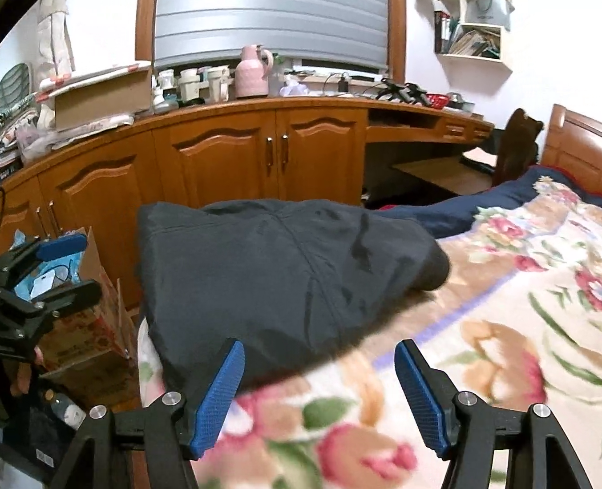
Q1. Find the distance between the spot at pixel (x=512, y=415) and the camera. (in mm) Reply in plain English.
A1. In camera coordinates, the spot at pixel (x=512, y=415) has a depth of 53mm.

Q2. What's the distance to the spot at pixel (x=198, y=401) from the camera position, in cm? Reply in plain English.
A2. In camera coordinates, the spot at pixel (x=198, y=401) has a depth of 6.8cm.

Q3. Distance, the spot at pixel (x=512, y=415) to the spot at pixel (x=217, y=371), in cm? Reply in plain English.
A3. The Euclidean distance from the spot at pixel (x=512, y=415) to the spot at pixel (x=217, y=371) measures 9.7cm.

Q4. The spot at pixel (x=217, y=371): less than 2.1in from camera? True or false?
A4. False

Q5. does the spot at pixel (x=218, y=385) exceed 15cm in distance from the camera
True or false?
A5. False

